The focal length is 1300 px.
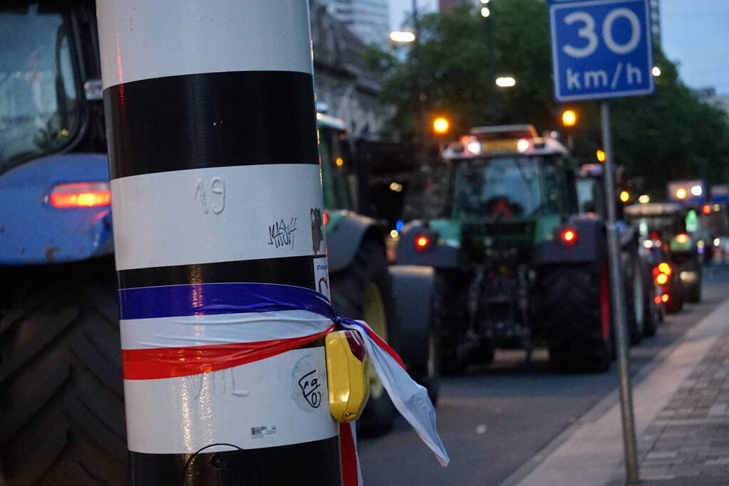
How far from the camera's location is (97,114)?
19.1 feet

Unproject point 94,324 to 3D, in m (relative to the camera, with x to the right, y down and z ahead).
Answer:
(-1.03, 0.31, 4.99)

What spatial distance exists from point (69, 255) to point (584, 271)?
906cm

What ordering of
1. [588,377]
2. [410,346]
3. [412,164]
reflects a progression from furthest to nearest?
[412,164] > [588,377] > [410,346]

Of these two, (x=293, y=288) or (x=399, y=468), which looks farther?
(x=399, y=468)

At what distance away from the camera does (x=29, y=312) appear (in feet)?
16.6

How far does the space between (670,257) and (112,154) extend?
24723 millimetres

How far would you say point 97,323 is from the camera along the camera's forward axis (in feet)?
16.4

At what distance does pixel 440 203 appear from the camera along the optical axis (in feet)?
49.2

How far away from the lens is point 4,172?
5.71 m

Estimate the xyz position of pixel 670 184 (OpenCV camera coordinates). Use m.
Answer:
(10.38, -1.98, 44.31)

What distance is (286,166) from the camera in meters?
2.92

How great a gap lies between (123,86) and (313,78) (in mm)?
468

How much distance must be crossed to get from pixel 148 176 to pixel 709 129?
190ft

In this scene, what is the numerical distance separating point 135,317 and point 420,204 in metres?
12.4

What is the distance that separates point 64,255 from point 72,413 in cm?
62

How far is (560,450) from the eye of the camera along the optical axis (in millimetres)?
8070

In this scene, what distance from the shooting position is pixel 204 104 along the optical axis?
9.37ft

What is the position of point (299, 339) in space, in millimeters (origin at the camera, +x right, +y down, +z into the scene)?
(-147, 219, 2953)

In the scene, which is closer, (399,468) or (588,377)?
(399,468)

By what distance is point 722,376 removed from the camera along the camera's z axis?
11203 millimetres

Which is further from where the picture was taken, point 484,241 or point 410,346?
point 484,241

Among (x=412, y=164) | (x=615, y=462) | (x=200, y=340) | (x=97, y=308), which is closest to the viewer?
(x=200, y=340)
